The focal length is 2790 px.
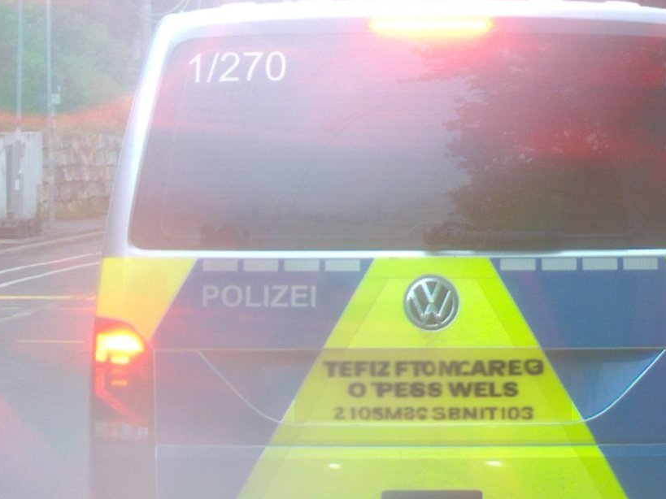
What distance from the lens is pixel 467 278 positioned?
275 inches

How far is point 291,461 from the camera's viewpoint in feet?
23.0

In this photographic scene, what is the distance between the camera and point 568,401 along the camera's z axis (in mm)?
6990

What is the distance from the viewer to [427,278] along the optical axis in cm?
699

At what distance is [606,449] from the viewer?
6.98m

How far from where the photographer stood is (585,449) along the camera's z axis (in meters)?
6.98
